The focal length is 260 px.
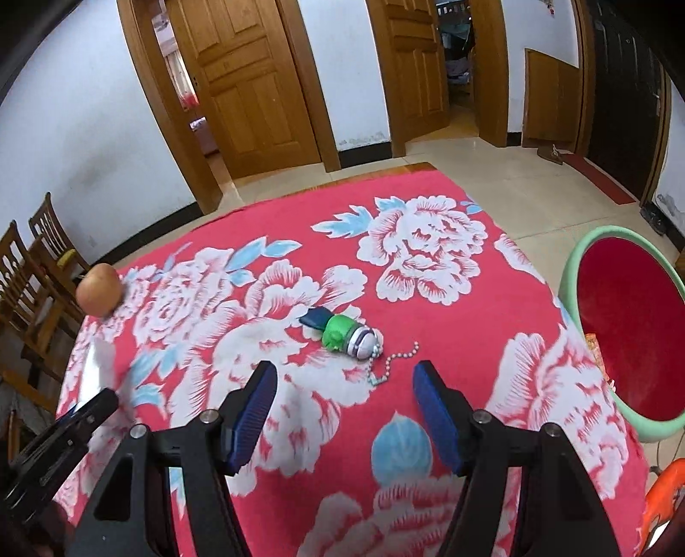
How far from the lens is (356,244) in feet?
0.709

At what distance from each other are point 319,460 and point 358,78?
1.660 m

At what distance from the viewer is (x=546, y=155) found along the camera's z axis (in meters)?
1.329

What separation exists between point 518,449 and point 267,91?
193.3 centimetres

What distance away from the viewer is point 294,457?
121mm

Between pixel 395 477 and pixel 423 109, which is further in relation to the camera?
pixel 423 109

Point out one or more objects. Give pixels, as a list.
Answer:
- bead chain (392,357)
- apple (99,290)

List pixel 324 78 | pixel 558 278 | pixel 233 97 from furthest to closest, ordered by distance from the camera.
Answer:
pixel 233 97 → pixel 324 78 → pixel 558 278

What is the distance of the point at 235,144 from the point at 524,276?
208.0 cm

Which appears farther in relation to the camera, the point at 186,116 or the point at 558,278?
the point at 186,116

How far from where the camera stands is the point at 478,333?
5.72 inches

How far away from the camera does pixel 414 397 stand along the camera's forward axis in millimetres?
131

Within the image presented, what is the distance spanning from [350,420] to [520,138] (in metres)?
2.378

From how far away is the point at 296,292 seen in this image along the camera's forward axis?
0.641 ft

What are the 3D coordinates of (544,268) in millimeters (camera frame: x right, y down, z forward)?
(782, -115, 800)

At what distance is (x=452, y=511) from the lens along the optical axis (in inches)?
3.42

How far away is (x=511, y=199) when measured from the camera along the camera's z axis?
43.09 inches

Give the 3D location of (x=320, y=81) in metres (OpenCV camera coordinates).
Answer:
(-0.130, -1.207, 1.096)
